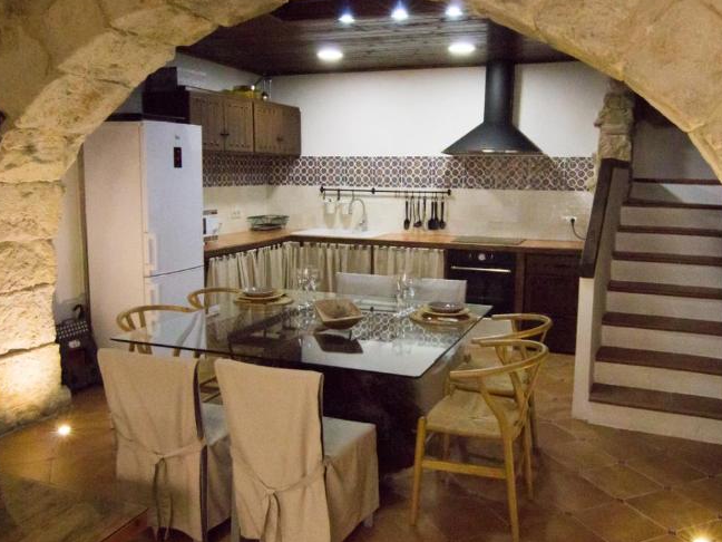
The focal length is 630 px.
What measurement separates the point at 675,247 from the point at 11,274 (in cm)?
440

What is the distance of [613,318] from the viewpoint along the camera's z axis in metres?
4.14

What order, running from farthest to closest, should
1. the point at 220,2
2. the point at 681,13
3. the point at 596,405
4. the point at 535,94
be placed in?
the point at 535,94
the point at 596,405
the point at 220,2
the point at 681,13

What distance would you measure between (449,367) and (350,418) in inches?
23.6

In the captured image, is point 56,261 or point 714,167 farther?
point 56,261

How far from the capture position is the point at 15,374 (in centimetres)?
366

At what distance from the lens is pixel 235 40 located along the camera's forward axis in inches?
201

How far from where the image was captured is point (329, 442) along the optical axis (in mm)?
2443

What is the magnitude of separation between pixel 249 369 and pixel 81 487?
1406mm

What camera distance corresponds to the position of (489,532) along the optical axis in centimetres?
263

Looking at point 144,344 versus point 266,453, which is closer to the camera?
point 266,453

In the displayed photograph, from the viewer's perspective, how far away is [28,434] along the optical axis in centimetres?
361

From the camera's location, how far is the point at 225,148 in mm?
5561

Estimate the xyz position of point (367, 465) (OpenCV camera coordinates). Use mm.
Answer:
(27, 787, 2577)

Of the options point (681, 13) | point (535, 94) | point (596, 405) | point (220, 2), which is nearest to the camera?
point (681, 13)

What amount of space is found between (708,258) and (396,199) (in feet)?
9.96

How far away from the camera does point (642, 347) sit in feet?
13.2

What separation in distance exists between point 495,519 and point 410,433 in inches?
27.4

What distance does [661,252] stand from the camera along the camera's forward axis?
4.64 metres

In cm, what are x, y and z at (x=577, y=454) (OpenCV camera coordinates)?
(115, 97, 333)

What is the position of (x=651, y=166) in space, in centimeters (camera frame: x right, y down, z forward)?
(264, -95, 569)

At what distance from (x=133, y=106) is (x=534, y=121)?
3501 mm

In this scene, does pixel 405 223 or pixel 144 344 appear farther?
pixel 405 223
